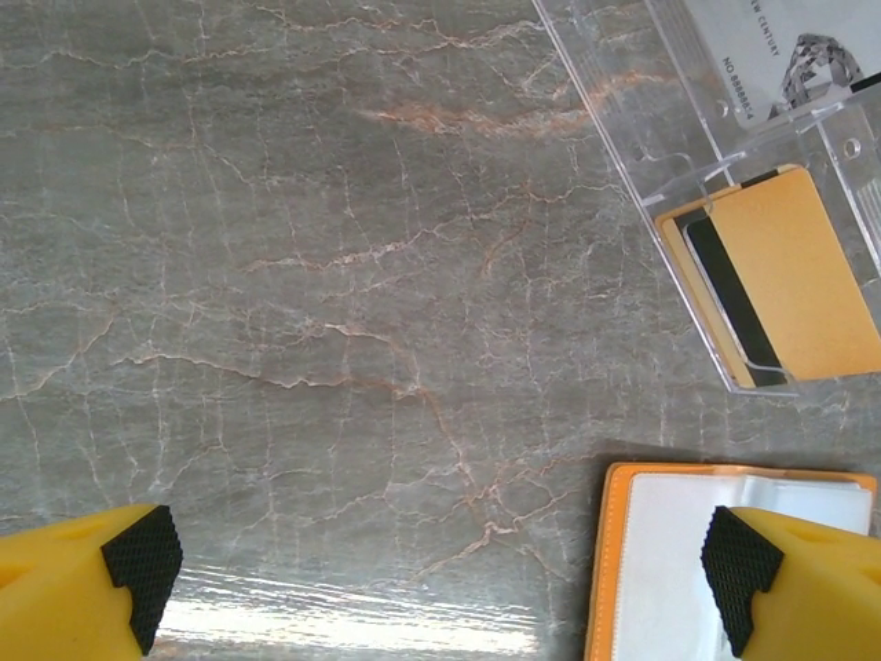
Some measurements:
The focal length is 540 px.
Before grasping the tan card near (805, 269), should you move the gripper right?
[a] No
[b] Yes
[b]
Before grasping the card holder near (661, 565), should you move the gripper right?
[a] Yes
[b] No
[a]
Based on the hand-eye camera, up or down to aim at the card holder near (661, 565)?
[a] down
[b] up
[a]
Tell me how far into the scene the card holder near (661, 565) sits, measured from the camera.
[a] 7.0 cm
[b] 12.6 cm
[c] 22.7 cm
[c]
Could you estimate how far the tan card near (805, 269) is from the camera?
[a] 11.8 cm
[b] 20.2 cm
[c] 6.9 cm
[b]
